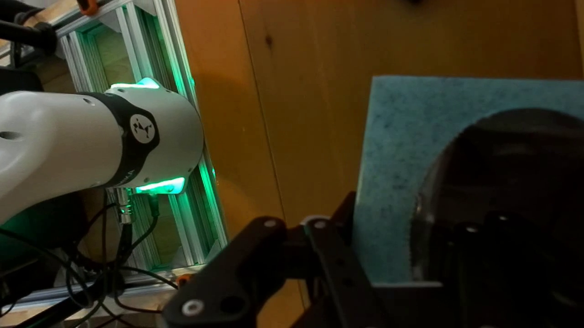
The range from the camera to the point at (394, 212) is 18.0 cm.
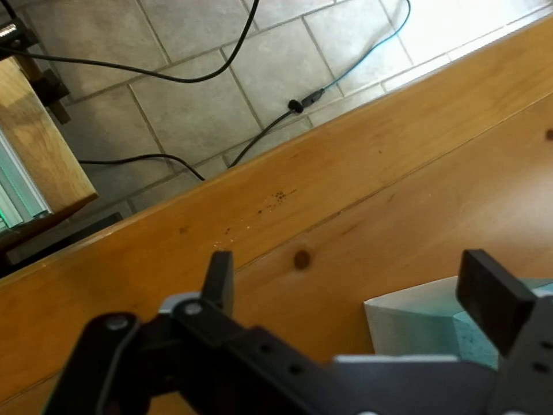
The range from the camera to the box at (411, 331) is 34.6 cm.
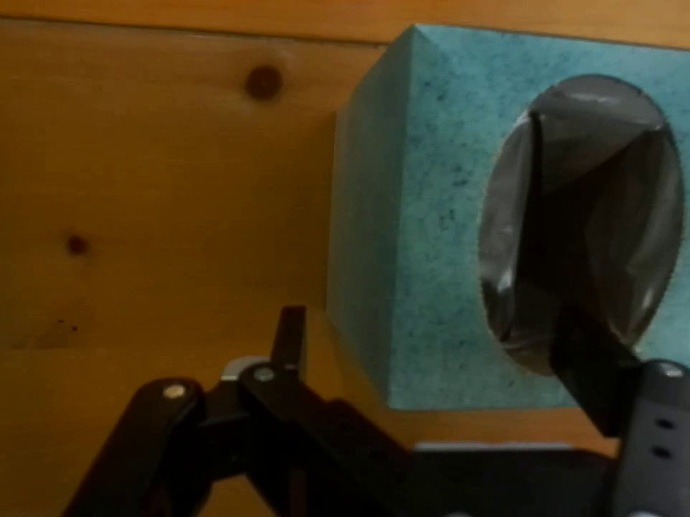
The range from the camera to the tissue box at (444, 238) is 15.6 cm.
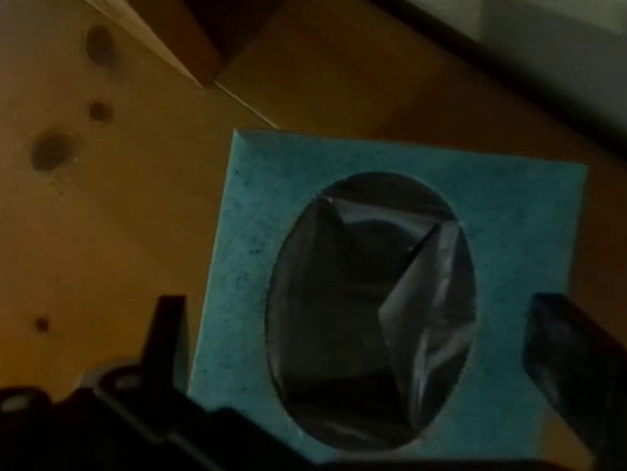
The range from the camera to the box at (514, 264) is 20.3 cm.
